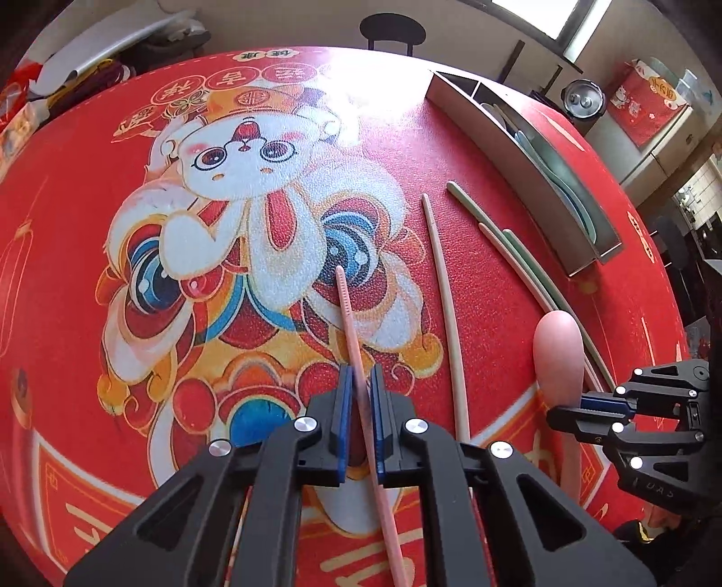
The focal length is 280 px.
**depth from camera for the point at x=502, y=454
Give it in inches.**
2.5 in

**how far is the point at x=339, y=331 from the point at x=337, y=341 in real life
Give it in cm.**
0.5 cm

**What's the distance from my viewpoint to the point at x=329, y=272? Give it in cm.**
15.1 cm

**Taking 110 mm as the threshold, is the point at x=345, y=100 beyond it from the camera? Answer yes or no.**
yes

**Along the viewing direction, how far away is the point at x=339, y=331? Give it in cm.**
14.0 cm

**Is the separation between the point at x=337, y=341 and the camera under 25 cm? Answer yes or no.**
yes

